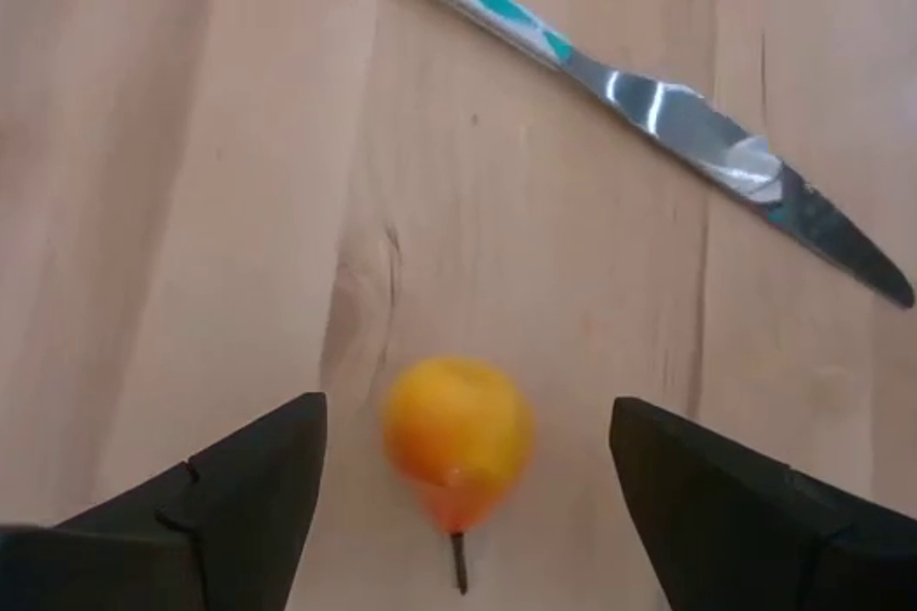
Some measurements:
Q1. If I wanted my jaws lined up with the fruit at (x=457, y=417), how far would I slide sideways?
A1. Left 0.005 m

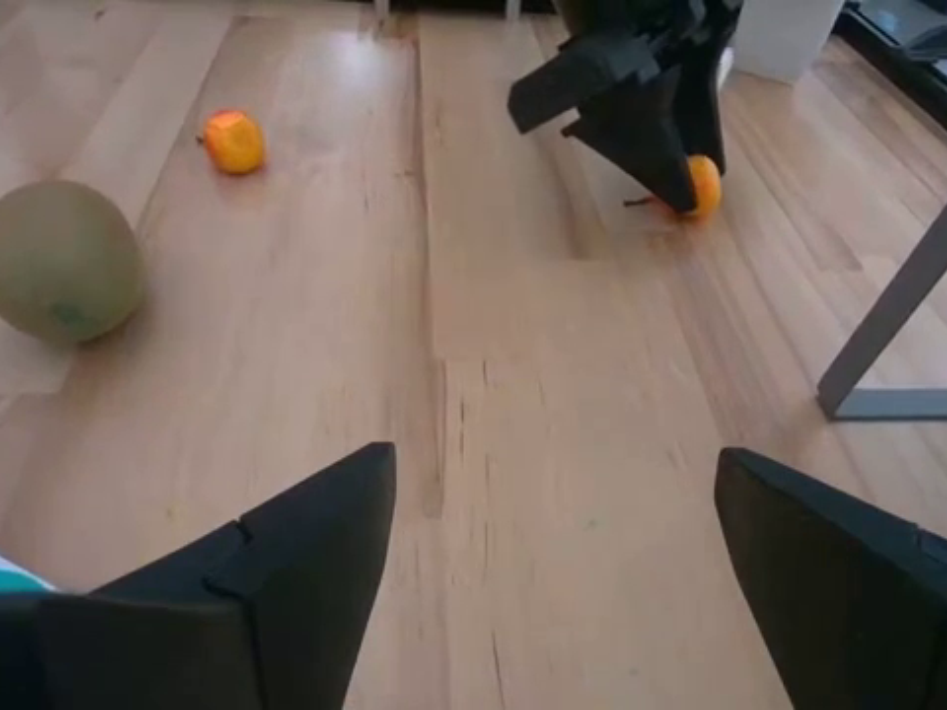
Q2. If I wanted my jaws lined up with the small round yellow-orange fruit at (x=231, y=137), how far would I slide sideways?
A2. Left 0.153 m

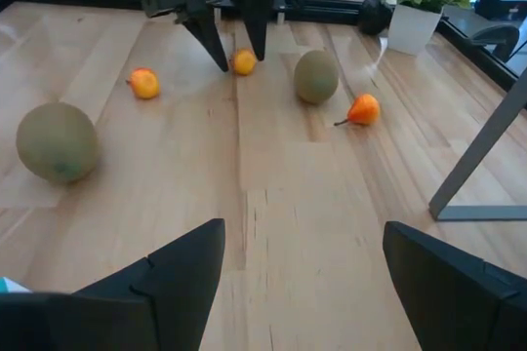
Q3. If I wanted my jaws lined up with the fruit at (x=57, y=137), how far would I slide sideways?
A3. Left 0.172 m

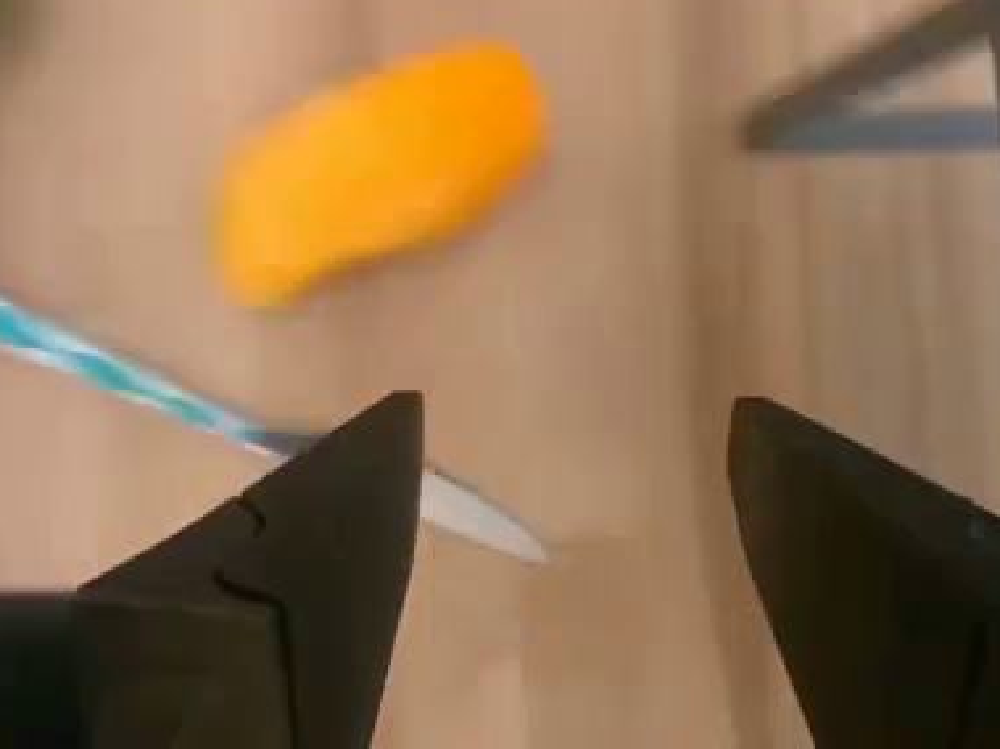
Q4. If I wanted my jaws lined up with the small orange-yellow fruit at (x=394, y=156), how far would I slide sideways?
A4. Left 0.048 m

